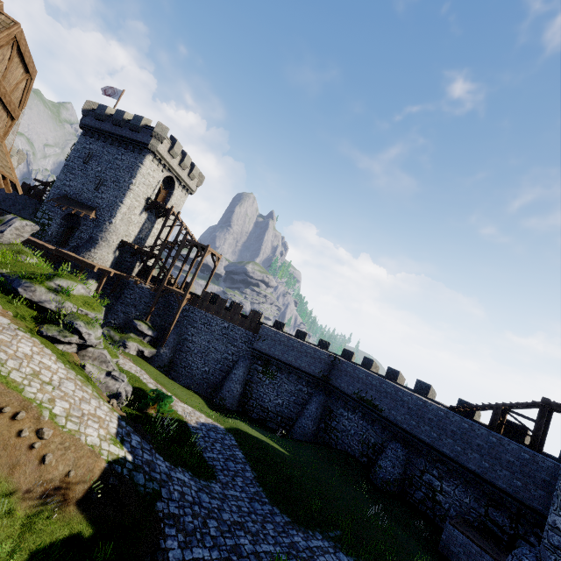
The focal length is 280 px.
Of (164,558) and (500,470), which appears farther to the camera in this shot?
(500,470)

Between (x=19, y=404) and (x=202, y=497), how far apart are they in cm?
698

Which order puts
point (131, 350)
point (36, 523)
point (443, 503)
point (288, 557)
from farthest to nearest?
point (131, 350)
point (443, 503)
point (288, 557)
point (36, 523)

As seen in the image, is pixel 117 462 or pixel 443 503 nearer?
pixel 117 462

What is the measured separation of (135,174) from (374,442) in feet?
116

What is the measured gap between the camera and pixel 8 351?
938 cm

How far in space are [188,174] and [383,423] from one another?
36.7 meters

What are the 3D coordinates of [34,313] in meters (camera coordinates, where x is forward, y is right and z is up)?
(12.27, -10.76, -1.44)

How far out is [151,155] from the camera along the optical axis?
105ft

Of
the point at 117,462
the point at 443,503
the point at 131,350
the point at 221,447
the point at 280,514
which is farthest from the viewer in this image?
the point at 131,350

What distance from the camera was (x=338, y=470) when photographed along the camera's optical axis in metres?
19.7

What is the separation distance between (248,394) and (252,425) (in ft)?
13.8

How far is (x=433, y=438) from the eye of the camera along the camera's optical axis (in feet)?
62.1

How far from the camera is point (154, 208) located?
3500cm

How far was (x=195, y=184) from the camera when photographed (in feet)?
134

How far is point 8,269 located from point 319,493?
21559 millimetres

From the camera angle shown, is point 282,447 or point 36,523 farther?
point 282,447

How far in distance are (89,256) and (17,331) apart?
2189cm

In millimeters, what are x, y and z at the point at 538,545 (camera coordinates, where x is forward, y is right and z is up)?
(14219, 13086, -13441)

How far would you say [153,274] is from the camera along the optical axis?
37.5 meters

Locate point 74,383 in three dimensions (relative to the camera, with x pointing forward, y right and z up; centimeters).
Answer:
(1055, -773, -387)

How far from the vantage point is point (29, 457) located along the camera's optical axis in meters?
7.69

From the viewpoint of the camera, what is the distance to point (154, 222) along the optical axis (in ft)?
120
